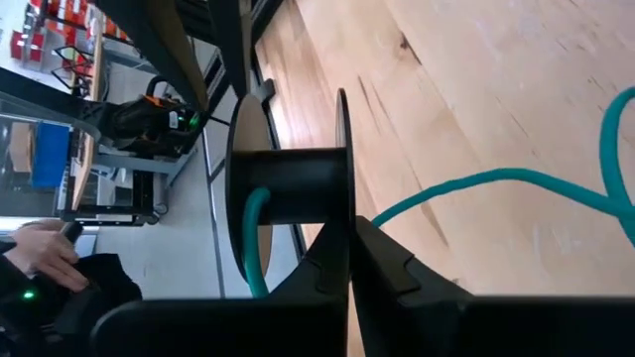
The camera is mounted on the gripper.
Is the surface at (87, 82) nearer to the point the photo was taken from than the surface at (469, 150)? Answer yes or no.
No
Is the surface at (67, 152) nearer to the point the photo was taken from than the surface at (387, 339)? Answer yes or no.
No
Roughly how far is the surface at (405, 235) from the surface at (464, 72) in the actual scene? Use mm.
About 120 mm
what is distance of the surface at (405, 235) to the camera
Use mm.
About 235 mm
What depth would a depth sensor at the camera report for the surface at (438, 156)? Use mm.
About 222 mm
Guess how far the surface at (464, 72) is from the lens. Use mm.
About 214 mm
